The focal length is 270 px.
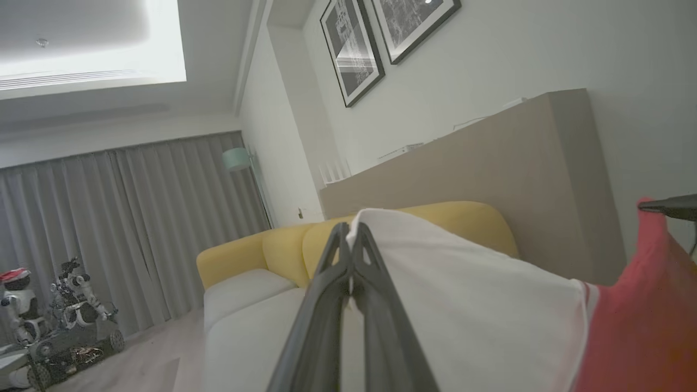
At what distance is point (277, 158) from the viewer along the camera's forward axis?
2505 mm

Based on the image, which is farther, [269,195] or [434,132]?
[269,195]

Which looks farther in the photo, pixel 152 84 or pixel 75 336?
pixel 152 84

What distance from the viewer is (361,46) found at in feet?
4.775

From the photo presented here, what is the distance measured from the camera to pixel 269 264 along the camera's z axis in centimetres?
250.3

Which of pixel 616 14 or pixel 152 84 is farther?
pixel 152 84

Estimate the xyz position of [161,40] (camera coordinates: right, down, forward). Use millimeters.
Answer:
(-1555, -1396, 2129)

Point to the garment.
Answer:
[480, 305]

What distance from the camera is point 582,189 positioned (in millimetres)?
637

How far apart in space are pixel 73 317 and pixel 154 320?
759 mm

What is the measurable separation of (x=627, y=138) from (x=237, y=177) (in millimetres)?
3625

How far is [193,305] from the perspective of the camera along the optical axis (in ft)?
10.185

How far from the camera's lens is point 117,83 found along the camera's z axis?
233.8cm

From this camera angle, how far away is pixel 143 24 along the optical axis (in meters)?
1.928

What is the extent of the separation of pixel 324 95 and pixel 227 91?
1748mm

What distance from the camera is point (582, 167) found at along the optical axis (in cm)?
65.3

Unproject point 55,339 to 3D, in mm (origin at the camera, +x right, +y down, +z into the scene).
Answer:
(-2482, 1113, 2083)

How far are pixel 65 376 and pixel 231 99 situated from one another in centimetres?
316.0
